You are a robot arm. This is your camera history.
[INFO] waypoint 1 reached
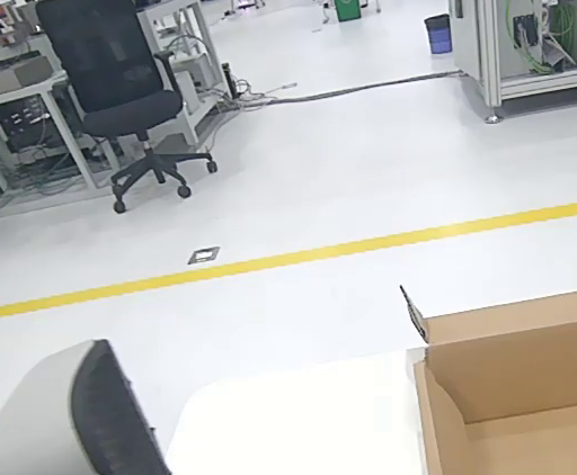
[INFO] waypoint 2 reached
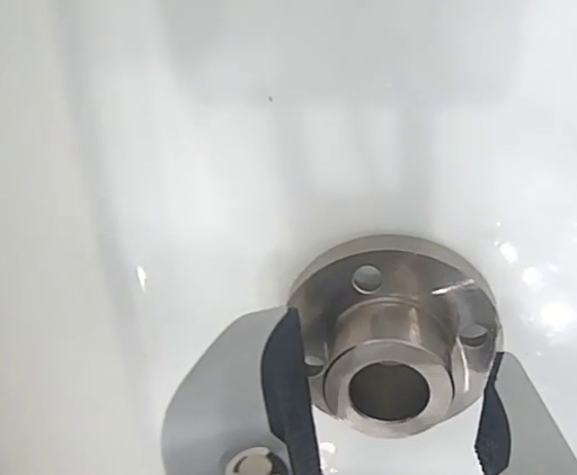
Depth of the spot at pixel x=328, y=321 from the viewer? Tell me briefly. 0.13 m, roughly.
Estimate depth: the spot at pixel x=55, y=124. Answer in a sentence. I'd estimate 0.13 m.
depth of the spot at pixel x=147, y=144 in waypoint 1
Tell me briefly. About 3.32 m from the camera.
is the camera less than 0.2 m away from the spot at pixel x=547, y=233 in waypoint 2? Yep
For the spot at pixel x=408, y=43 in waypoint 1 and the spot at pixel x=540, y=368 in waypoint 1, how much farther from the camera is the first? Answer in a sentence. My estimate is 4.38 m.
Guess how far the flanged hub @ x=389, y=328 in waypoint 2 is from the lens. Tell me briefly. 0.12 m from the camera.
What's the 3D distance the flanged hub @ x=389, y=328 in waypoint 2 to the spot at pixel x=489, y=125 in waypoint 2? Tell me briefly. 0.05 m or so.
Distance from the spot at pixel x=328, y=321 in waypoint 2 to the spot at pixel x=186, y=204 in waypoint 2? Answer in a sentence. My estimate is 0.04 m.
